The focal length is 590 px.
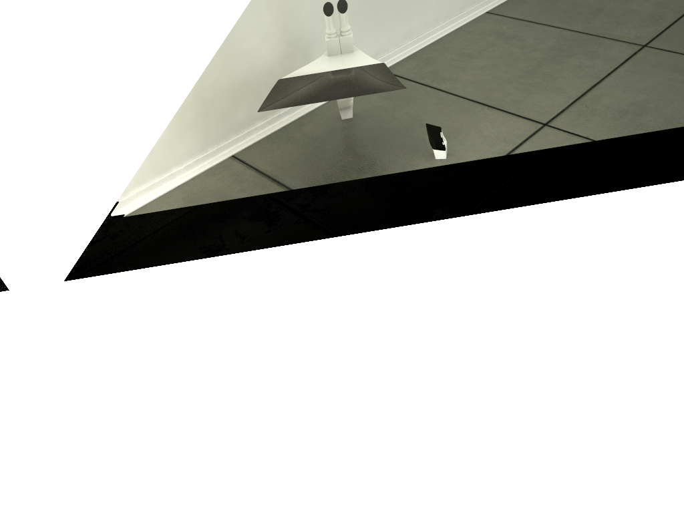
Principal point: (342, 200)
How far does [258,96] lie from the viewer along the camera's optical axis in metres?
1.67

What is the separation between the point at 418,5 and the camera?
2.01m

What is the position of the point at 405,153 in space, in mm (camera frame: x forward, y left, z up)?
(1558, -167, 125)

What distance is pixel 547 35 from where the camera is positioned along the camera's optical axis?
6.65ft

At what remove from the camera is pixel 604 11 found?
6.97 ft

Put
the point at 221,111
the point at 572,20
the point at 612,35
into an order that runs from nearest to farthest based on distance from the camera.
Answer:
the point at 221,111, the point at 612,35, the point at 572,20

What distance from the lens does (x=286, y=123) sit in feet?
5.74

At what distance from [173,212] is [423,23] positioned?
1.08 meters

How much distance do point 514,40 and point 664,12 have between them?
0.55 meters

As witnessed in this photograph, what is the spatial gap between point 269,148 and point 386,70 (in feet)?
1.29

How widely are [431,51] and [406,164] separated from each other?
68 cm

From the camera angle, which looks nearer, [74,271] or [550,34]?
[74,271]

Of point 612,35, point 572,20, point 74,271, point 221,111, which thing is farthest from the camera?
point 572,20

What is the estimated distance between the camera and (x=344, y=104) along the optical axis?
5.53 ft

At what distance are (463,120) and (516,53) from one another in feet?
1.50

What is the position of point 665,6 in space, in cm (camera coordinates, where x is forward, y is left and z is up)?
(210, -115, 69)

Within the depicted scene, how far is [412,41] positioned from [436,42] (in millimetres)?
97

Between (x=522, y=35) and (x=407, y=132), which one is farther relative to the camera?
(x=522, y=35)

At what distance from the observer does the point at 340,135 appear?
1.67 m

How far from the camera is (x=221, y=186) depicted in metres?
1.54

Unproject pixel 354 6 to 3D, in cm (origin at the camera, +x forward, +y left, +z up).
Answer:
(180, -4, 59)

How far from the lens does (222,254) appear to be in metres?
1.48

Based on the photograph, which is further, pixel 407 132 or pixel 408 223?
pixel 407 132
